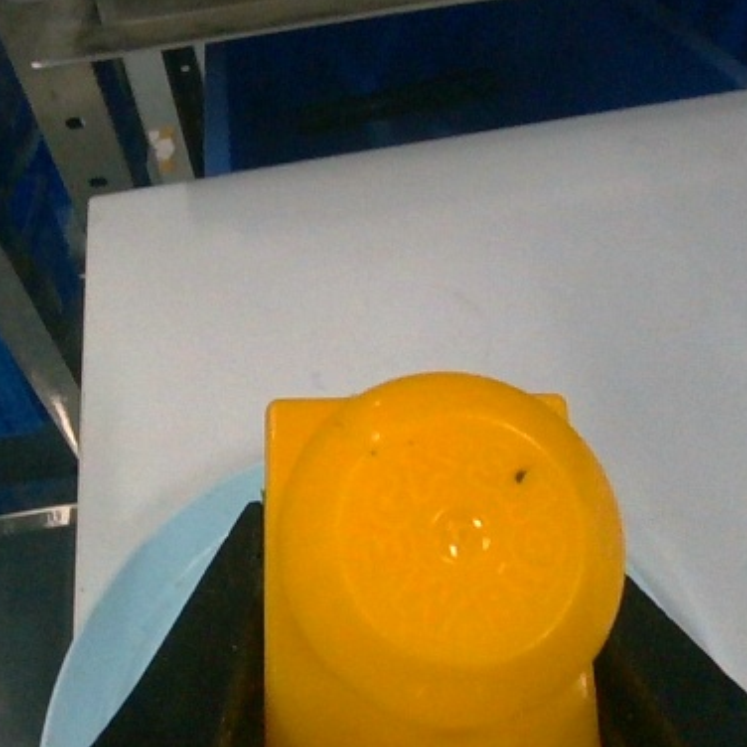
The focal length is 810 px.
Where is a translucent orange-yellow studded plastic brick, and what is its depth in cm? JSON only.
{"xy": [438, 624], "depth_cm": 6.0}
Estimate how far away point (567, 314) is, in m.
0.325
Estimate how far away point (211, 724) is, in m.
0.064
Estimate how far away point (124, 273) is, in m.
0.359
